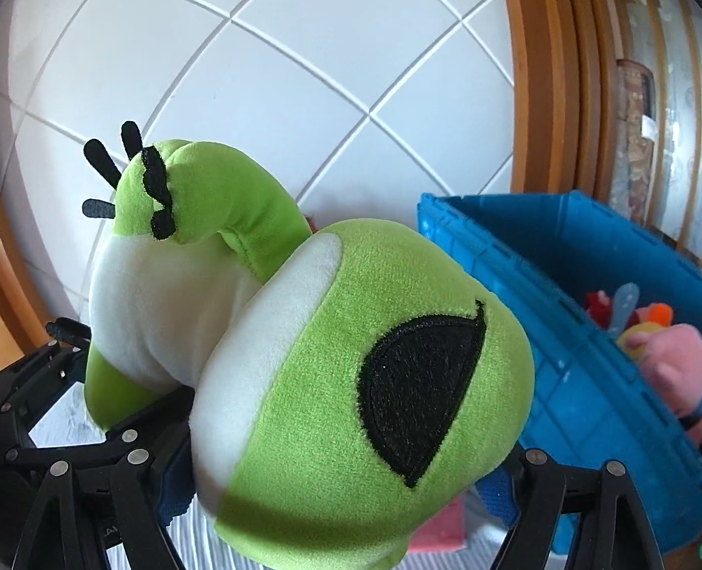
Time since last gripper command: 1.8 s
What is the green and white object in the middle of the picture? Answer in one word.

Plushie

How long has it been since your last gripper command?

It has been 1.8 seconds since my last gripper command.

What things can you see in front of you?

I can see a green and white plush toy, black gripper parts, a blue bin with colourful items in it, a tiled wall and some brown wooden framing.

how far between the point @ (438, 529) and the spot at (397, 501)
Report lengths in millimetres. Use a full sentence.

The point @ (438, 529) and the spot at (397, 501) sit about 312 mm from each other.

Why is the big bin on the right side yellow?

The bin on the right isn't yellow; it is blue.

